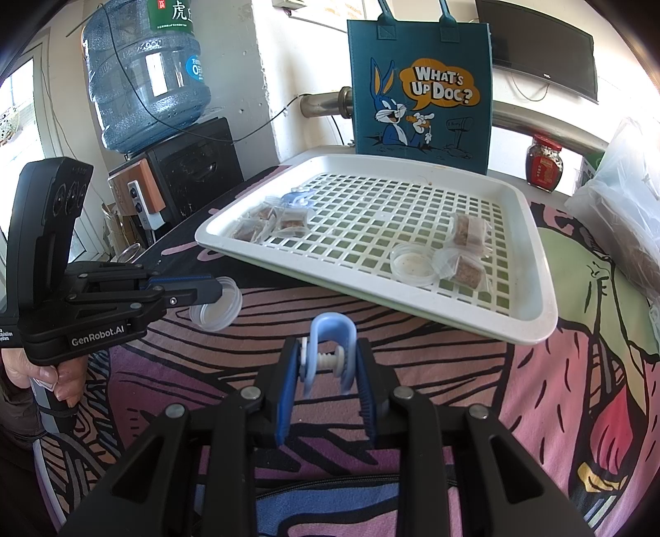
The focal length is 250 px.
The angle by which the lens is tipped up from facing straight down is 50 degrees.
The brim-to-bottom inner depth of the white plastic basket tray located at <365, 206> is 1.0 inches.
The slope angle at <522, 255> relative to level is 71 degrees.
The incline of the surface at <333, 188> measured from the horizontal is 0 degrees.
